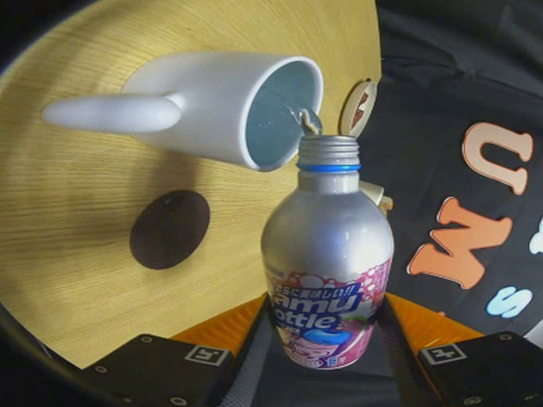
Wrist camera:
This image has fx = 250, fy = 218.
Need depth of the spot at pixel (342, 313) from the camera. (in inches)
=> 4 in
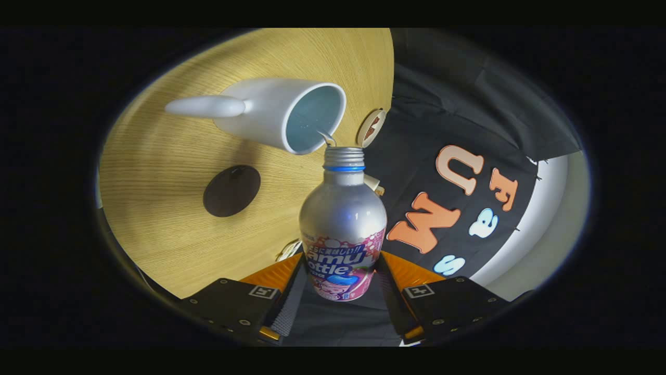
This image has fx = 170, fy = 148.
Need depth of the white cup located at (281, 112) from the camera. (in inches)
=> 3 in
